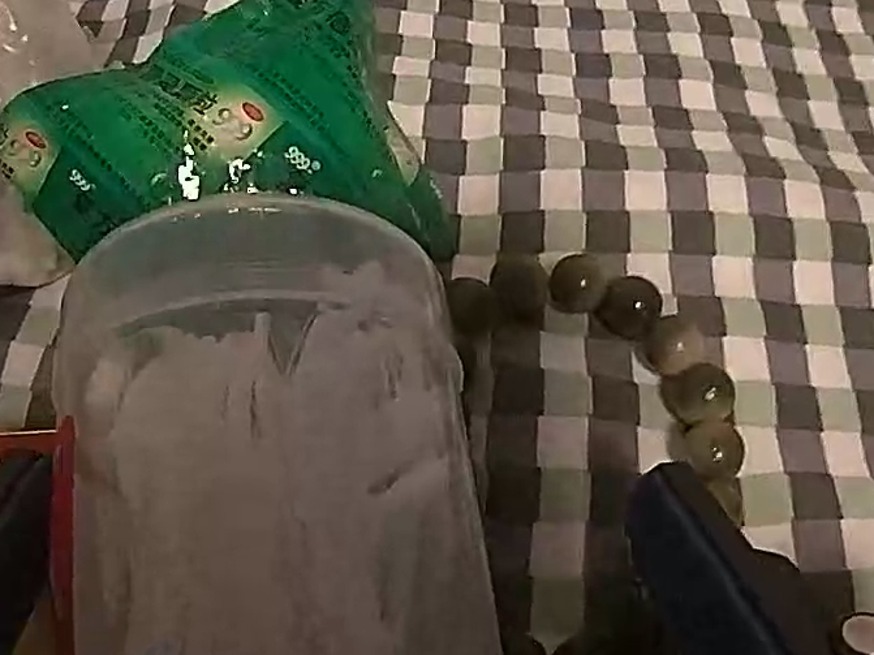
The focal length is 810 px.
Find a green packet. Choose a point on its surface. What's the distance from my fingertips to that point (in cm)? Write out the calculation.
Where the fingertips would meet: at (358, 466), depth ≈ 12.9 cm
Green packet: at (254, 95), depth ≈ 14.5 cm
Forward = object depth - fingertip depth = 14.5 - 12.9 = 1.6 cm
Right of the fingertips ≈ -1.9 cm
Down from the fingertips ≈ -6.4 cm
Total distance = sqrt(forward^2 + right^2 + down^2) = sqrt(1.6^2 + (-1.9)^2 + (-6.4)^2) = 6.9 cm
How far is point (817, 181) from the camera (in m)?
0.166
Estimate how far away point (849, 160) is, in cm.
17.3
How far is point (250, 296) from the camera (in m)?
0.104
